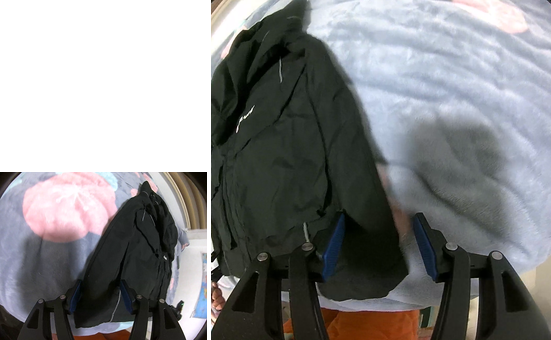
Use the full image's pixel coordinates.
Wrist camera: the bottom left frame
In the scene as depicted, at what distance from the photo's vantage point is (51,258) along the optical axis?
0.094m

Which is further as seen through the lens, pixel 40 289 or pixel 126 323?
pixel 126 323

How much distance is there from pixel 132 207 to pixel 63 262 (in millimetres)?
198

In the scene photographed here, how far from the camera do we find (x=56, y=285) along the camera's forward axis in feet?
0.316

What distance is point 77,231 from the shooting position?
0.113 meters

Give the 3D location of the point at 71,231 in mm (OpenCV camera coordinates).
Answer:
(-45, -43, 108)

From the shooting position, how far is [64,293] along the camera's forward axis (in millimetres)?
102

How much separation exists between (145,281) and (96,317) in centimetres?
15.3

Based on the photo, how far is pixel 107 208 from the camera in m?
0.147

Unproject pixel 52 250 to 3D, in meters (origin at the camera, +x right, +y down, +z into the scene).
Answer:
(-0.068, -0.014, 0.095)

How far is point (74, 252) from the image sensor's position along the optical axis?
0.362 feet

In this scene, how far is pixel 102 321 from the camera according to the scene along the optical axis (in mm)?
110

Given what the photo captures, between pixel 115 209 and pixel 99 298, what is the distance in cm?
18.2

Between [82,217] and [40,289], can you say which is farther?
[82,217]

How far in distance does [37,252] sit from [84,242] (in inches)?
2.87

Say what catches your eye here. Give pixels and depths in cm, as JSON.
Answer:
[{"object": "black jacket", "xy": [136, 256], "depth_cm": 16.8}, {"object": "fleecy blanket", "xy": [38, 256], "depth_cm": 8.4}]

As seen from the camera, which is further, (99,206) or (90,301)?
(99,206)

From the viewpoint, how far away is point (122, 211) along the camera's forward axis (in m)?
0.143
